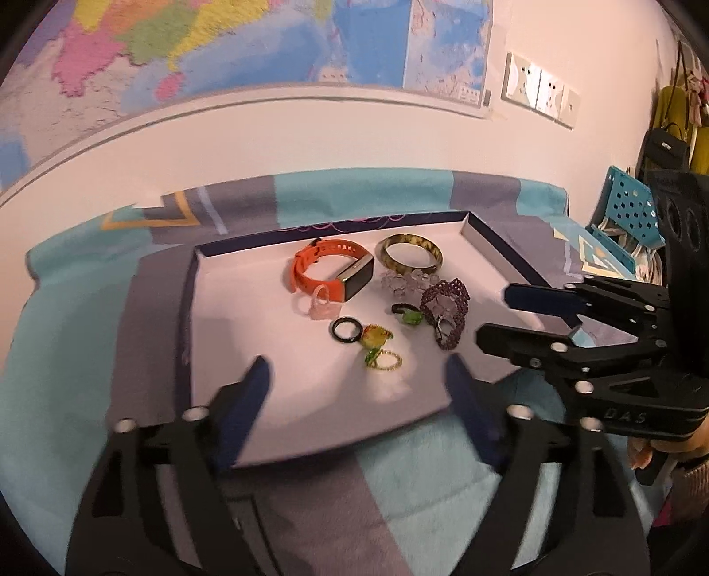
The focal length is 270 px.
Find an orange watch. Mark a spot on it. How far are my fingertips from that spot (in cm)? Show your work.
Where the fingertips would meet: at (355, 357), depth ≈ 13.1 cm
Orange watch: at (353, 278), depth ≈ 20.9 cm
Forward = object depth - fingertip depth = 20.9 - 13.1 = 7.8 cm
Right of the fingertips ≈ -0.2 cm
Down from the fingertips ≈ -4.0 cm
Straight-line distance = √(forward² + right² + down²) = √(7.8² + (-0.2)² + (-4.0)²) = 8.8 cm
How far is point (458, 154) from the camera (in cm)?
36.2
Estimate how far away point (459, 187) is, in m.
0.378
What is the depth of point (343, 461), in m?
0.129
